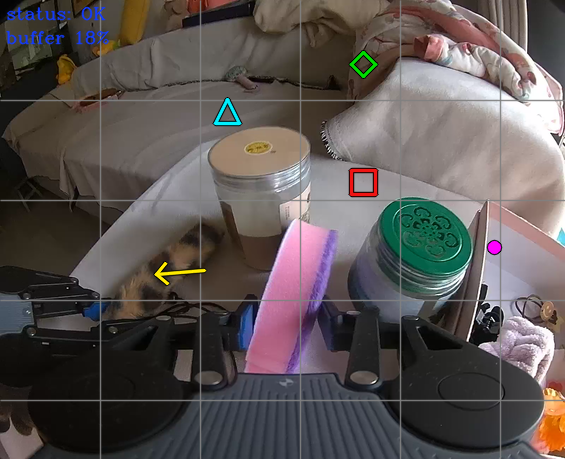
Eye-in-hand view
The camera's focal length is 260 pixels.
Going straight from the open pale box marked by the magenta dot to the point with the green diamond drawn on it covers 48.9 cm.
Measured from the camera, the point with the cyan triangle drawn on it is 64.3 cm away.
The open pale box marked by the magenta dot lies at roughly 20.6 cm from the camera.
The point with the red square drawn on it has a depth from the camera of 30.1 cm.
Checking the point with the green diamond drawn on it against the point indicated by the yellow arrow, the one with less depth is the point indicated by the yellow arrow.
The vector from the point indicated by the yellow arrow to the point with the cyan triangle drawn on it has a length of 59.1 cm.
